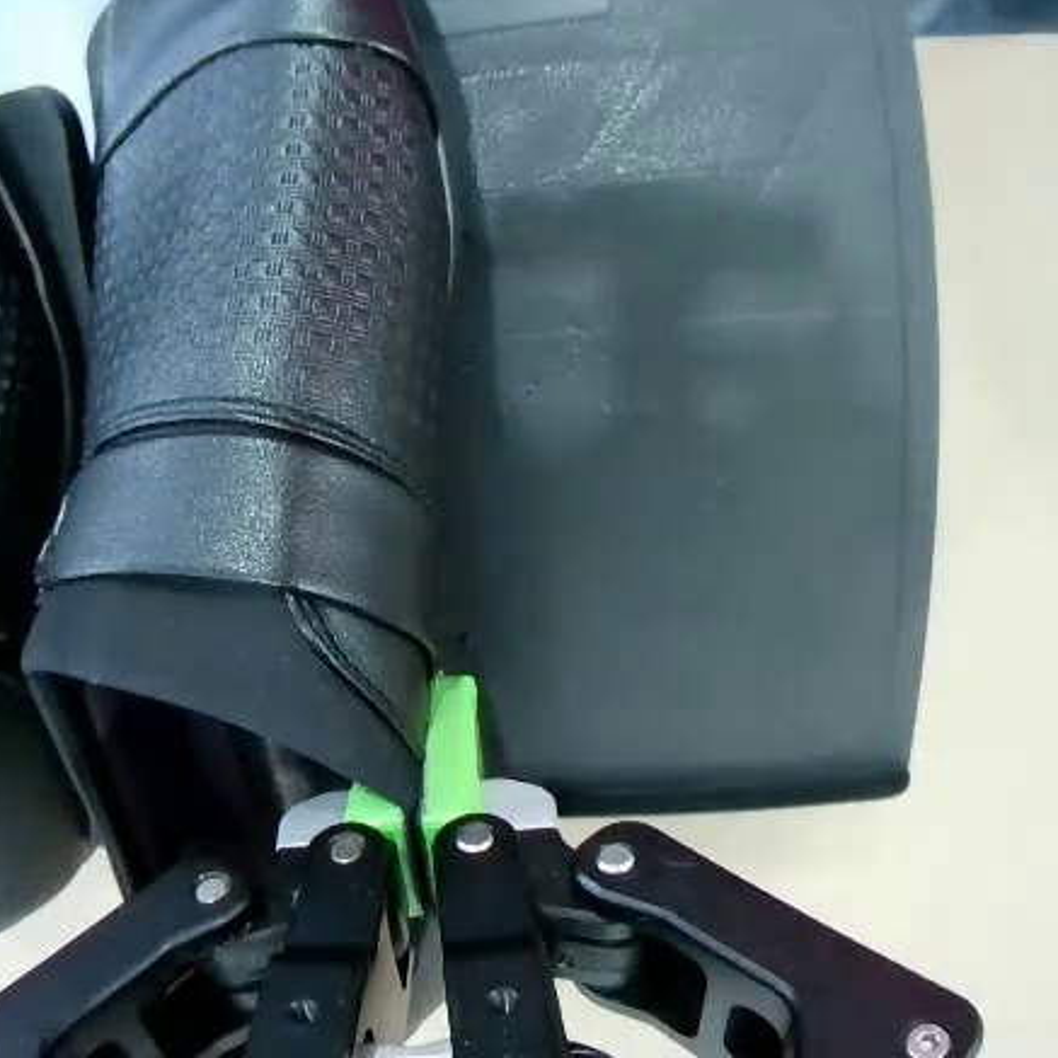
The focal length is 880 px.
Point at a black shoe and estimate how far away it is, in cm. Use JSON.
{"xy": [267, 308], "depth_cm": 12.7}
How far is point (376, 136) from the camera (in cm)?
13.8
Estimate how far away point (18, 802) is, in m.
0.212
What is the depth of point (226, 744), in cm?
13.8
